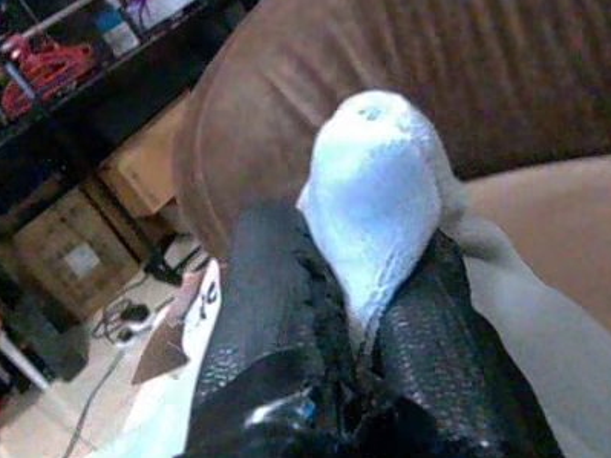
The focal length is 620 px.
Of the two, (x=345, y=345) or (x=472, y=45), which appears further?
(x=472, y=45)

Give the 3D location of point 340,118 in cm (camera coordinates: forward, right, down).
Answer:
(7.3, 0.4, -1.3)

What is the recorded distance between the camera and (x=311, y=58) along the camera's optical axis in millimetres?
783

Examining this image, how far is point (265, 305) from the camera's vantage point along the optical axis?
66 mm

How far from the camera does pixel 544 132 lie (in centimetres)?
68.9

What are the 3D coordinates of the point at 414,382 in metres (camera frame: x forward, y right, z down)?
(0.062, 0.011, 0.015)

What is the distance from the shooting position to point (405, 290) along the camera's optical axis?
7.2 centimetres

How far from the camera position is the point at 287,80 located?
0.785m

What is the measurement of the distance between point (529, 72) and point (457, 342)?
2.175 feet

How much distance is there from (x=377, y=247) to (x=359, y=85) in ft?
2.401

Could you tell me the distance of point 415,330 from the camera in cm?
6.6

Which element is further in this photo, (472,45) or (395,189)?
(472,45)

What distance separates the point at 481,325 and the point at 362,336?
13 mm

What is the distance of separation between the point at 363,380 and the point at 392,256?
14 mm

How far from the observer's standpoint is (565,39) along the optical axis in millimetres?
622

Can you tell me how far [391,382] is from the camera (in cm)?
6.4

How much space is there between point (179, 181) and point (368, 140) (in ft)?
2.504

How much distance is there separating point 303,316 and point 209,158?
2.404 ft

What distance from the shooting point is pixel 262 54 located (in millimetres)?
790

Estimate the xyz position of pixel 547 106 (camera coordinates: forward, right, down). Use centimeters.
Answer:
(66.9, 26.2, -13.3)
